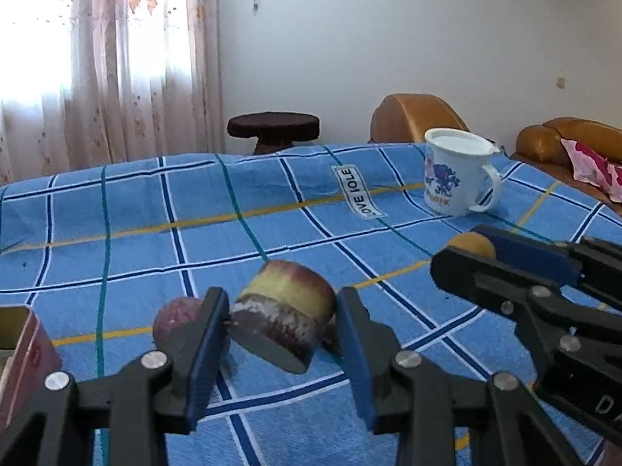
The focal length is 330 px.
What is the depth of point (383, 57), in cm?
219.9
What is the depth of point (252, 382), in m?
0.186
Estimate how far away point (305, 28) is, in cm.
222.0
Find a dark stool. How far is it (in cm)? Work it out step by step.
Position in the image: (277, 130)
Edges: (233, 136), (319, 126)
Span in the image = sqrt((319 - 233)**2 + (136 - 126)**2) = 87 px
True span ~ 54.7 cm
Depth = focal length * true span / span in the image = 330 * 54.7 / 87 = 207.5 cm
